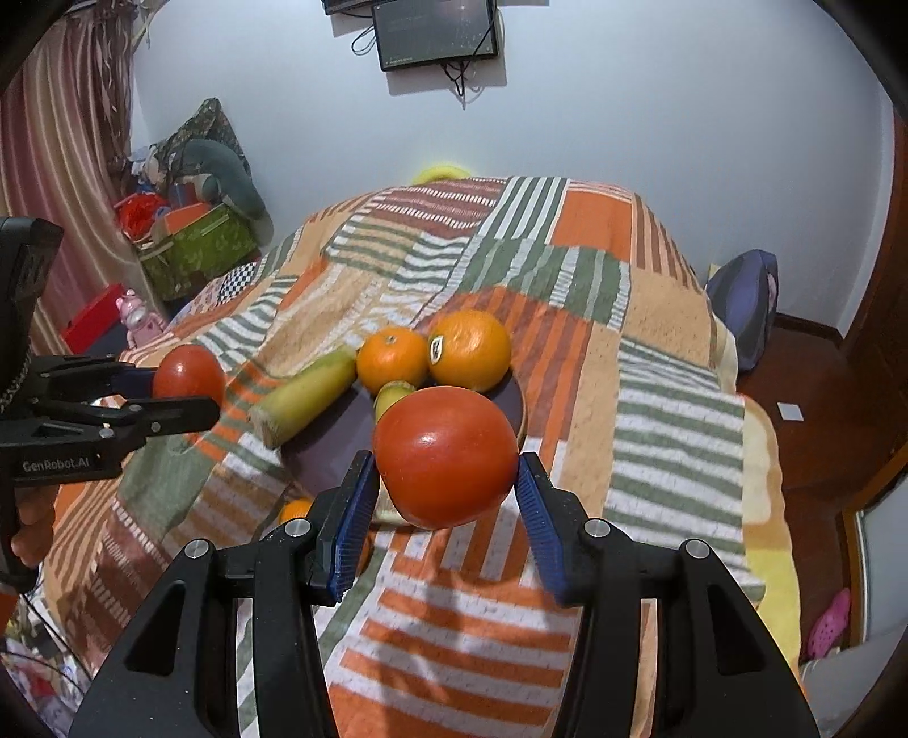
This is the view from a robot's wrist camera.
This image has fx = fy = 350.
Teleop here, how wide is the tomato at pixel <446, 449> so I can set the jaws?
a: 0.043 m
b: 0.093 m
a
I'm trying to figure out if the tomato at pixel <446, 449> or the dark purple plate is closer to the camera. Which?
a: the tomato
b: the dark purple plate
a
If I'm looking through this camera, how far away is the small orange fruit at pixel <468, 342>?
a: 0.258 m
b: 0.133 m
c: 0.502 m
a
